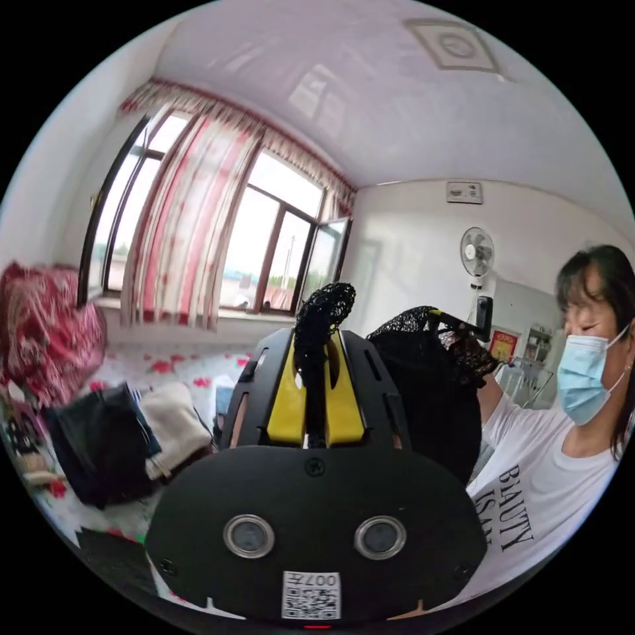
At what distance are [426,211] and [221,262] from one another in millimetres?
2445

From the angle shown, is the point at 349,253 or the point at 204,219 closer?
the point at 204,219

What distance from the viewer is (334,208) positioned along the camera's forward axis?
2.46 meters

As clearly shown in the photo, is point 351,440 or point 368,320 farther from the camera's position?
point 368,320

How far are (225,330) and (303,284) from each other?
1.37m

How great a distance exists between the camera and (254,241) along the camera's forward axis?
2.08 m

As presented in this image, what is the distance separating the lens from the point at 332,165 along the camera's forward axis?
2.09 m

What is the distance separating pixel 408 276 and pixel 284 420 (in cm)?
233.3

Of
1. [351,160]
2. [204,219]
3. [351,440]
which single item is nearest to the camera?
[351,440]

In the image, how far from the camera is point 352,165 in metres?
2.00

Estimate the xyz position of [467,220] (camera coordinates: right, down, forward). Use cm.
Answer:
(167.5, -116.8, 153.0)

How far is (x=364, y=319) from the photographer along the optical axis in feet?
7.99

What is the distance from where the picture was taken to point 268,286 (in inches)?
94.21

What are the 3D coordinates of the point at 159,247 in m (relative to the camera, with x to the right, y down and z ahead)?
(-1.383, -0.649, 1.167)

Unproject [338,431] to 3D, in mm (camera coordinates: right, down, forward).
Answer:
(7, 40, 62)

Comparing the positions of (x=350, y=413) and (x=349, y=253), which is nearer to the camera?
(x=350, y=413)

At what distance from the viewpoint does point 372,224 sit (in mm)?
2383

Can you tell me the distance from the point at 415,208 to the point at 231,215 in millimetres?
2193

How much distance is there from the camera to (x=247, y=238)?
1.99 meters

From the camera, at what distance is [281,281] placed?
2530mm

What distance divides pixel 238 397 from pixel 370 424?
55 millimetres

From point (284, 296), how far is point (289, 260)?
505 millimetres

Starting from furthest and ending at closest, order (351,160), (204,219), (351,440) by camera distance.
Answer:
(351,160)
(204,219)
(351,440)
